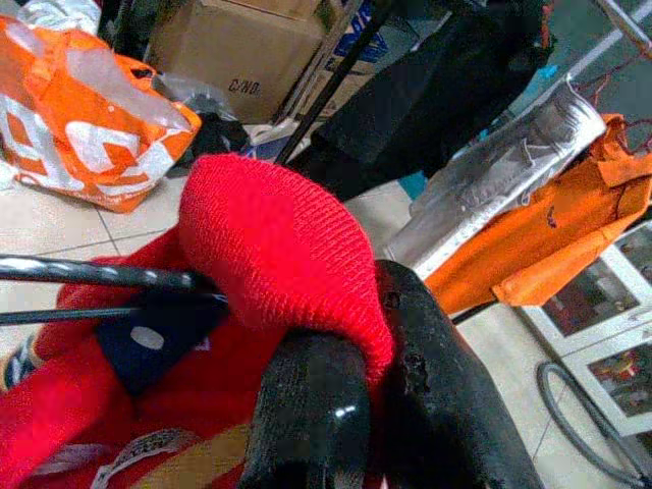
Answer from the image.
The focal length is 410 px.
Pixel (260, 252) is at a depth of 2.8 inches.
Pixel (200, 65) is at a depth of 41.9 inches.
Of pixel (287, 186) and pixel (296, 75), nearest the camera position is pixel (287, 186).
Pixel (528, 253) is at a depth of 32.5 inches.
